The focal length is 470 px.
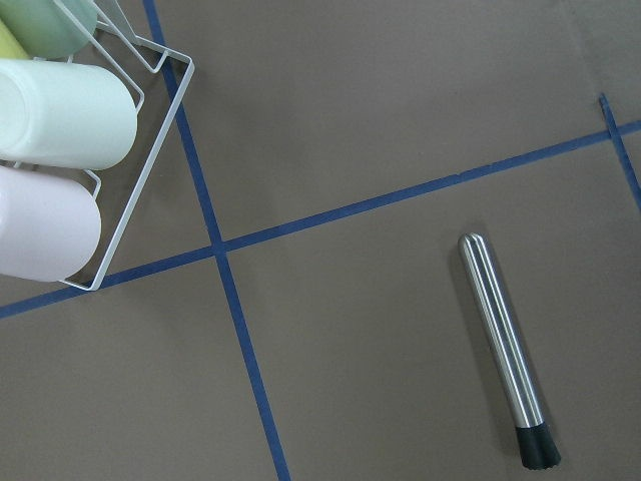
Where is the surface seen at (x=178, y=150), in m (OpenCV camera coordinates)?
(-0.131, -0.085, 0.428)

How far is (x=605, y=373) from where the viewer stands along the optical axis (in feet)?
1.419

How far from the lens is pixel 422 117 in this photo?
449mm

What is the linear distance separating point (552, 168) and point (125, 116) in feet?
1.257

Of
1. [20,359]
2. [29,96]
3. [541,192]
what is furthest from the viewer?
[541,192]

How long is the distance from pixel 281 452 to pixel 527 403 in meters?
0.218

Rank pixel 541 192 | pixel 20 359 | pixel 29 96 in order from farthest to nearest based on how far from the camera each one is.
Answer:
1. pixel 541 192
2. pixel 20 359
3. pixel 29 96

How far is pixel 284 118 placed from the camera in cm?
43.9

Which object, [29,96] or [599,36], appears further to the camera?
[599,36]

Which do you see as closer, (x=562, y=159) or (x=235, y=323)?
(x=235, y=323)

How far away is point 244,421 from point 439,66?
378mm

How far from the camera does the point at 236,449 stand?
402 millimetres

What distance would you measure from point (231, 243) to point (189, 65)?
171 millimetres

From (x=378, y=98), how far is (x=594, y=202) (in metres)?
0.233

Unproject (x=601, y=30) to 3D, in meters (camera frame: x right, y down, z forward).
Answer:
(0.286, -0.217, 0.473)

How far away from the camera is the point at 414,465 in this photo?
0.411 meters

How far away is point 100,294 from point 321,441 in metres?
0.233

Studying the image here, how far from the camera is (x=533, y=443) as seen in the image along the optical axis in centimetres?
40.0

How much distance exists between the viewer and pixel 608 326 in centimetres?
43.8

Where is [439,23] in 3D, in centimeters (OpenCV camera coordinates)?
(11.7, -21.8, 46.1)

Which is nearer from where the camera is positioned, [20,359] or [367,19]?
[20,359]

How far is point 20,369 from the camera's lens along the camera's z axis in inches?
15.63

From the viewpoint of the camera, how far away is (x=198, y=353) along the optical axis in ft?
1.343
